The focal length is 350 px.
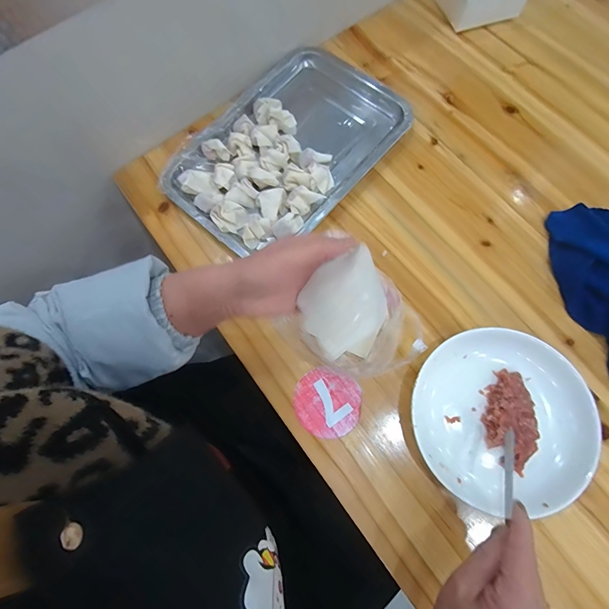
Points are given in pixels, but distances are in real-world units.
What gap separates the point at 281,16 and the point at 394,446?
547 mm

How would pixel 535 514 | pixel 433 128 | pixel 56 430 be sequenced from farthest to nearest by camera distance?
pixel 433 128, pixel 535 514, pixel 56 430

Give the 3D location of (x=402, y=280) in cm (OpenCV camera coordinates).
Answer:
(11.7, -2.9, 42.4)

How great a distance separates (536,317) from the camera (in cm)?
40.2

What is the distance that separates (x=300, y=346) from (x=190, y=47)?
1.220ft

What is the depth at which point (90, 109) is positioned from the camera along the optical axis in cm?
39.7

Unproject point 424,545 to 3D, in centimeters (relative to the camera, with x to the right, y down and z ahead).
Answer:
(11.4, 23.0, 33.8)

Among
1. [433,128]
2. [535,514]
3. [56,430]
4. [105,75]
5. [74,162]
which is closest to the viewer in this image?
[56,430]

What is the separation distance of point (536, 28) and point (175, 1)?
1.714ft

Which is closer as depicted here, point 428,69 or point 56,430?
point 56,430

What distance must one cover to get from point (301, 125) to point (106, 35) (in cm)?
24.5

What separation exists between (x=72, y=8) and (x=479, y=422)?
0.551 m

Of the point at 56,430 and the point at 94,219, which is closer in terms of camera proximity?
the point at 56,430

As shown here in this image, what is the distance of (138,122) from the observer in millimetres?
445

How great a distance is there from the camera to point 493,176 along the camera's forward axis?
459 mm

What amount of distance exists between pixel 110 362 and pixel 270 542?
0.198m

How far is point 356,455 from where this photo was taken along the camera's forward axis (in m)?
0.384

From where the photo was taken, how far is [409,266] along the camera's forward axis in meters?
0.429

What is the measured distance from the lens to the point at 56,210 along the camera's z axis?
0.461 metres

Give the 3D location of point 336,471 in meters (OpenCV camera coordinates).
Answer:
(0.034, 0.177, 0.377)

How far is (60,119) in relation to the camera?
0.386 meters

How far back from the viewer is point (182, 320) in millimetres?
314

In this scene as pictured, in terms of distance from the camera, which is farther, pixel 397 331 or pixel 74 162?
pixel 74 162
